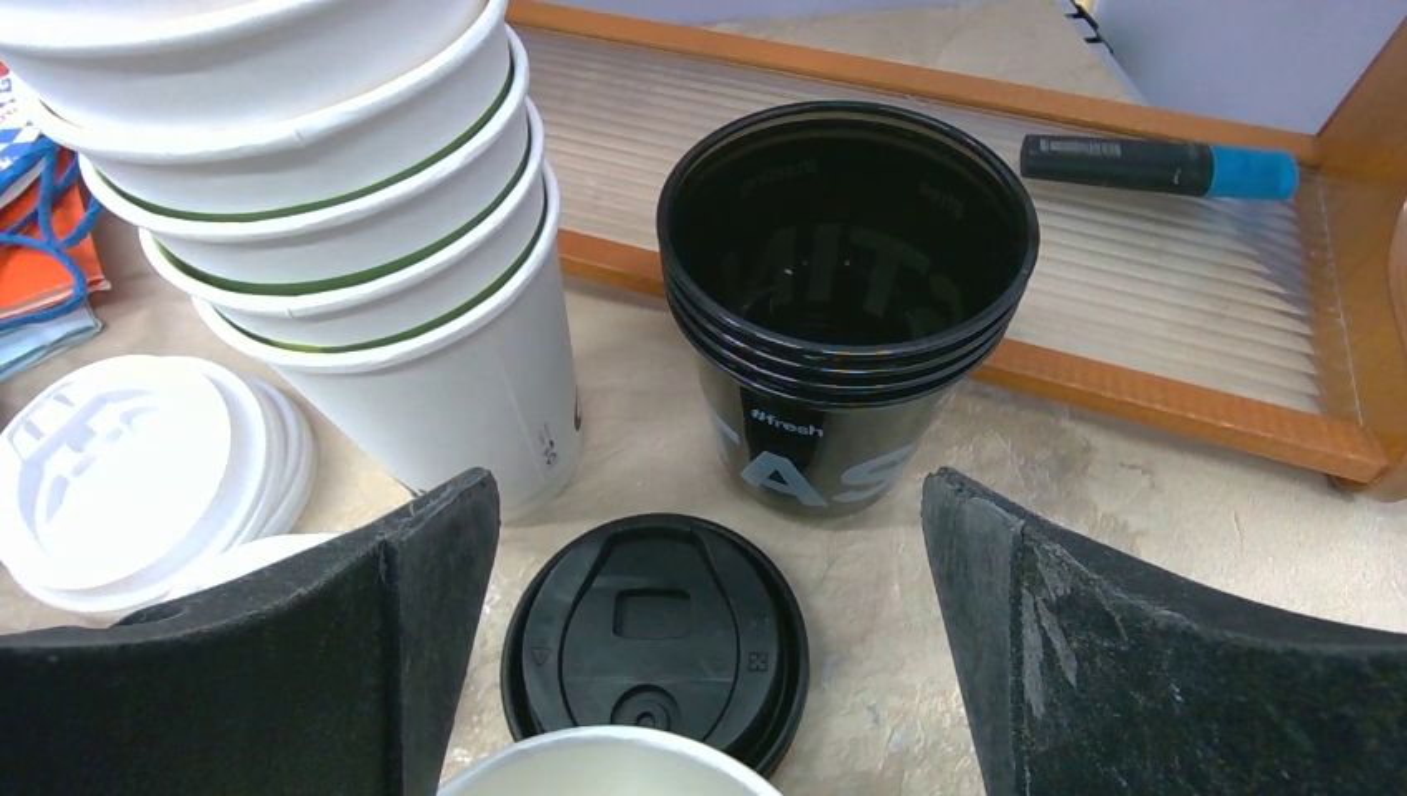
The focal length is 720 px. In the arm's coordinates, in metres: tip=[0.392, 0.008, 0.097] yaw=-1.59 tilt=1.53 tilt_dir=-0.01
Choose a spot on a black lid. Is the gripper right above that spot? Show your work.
Black lid: pixel (657, 629)
Going straight down, the gripper lands at: (723, 602)
Offset right in the picture ≈ -0.018 m
Offset up in the picture ≈ -0.007 m
Picture right, in the arm's axes = (cos(yaw), sin(yaw)) = (cos(-1.59), sin(-1.59)) = (-0.019, -1.000)
Picture up, in the arm's axes = (-sin(yaw), cos(yaw)) = (1.000, -0.019)
Move = offset right · picture right + offset up · picture up = -0.018 · (-0.019, -1.000) + (-0.007) · (1.000, -0.019) = (-0.007, 0.018) m
Goal = tip + move = (0.392, 0.008) + (-0.007, 0.018) = (0.385, 0.026) m
Length of the move = √((-0.007)² + 0.018²) = 0.019 m
Lined up (within 0.02 m)? 0.019 < 0.02, so yes
